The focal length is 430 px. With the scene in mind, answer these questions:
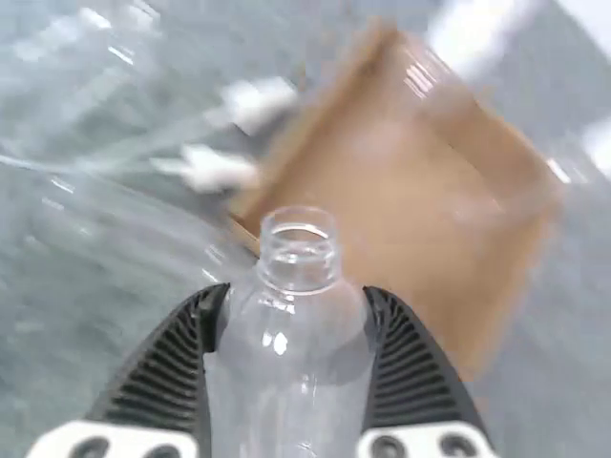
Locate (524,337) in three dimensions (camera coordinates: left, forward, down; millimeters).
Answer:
(-153, 314, 78)

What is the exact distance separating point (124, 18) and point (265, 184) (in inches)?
5.73

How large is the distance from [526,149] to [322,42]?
0.18 meters

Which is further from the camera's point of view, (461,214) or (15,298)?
(461,214)

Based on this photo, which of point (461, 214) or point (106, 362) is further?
point (461, 214)

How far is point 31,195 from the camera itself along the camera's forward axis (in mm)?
254

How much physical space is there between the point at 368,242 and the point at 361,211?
0.98 inches

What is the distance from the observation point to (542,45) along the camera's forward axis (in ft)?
1.27

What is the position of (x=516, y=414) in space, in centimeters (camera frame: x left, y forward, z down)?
(-14.2, 30.4, 13.0)

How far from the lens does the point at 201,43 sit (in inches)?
11.90

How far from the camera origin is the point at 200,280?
0.27 metres

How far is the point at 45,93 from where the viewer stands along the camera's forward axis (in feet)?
0.88

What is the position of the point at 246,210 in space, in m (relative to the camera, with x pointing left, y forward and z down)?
(0.045, 0.286, -0.013)

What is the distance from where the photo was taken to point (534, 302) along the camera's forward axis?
1.054 ft

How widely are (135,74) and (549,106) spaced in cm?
33.6

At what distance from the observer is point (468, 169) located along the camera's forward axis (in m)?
0.36

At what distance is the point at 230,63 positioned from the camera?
0.30 metres

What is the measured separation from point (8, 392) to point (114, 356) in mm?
55

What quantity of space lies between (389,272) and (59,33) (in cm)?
27.5

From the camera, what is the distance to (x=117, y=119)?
0.28m
